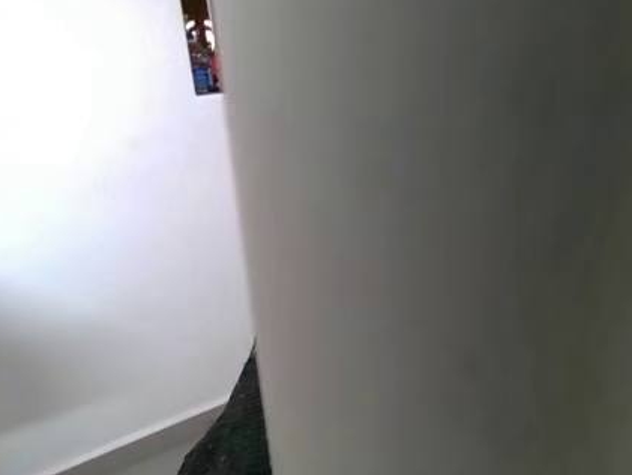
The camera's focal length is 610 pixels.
distance from camera to the point at <392, 423> (mm):
53
Distance (the leg at <515, 284>, the point at <625, 131>) (mm):
14
the point at <302, 104> z-depth (mm):
50
